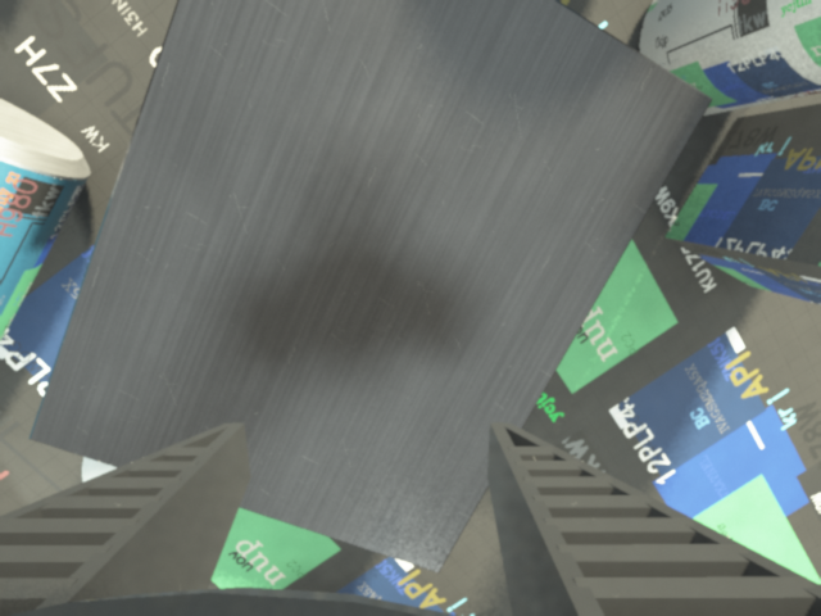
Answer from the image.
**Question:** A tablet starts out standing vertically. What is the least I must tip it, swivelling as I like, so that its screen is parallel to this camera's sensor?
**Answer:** 74°

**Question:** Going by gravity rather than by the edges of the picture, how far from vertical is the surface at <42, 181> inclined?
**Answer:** 25°

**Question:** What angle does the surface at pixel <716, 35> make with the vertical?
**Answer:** 0°

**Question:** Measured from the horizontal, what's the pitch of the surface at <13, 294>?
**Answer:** 89°

